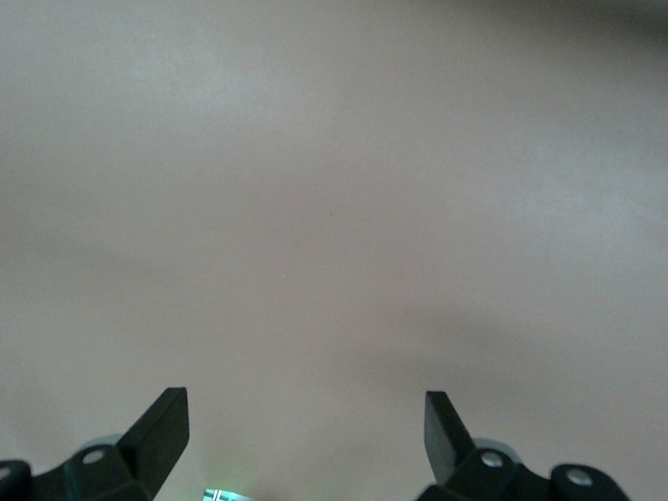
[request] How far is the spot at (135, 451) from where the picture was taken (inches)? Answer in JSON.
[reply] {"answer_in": 5}
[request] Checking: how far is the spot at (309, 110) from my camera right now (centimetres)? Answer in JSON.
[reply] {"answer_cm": 55}
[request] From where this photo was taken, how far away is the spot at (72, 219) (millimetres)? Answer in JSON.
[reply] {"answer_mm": 588}
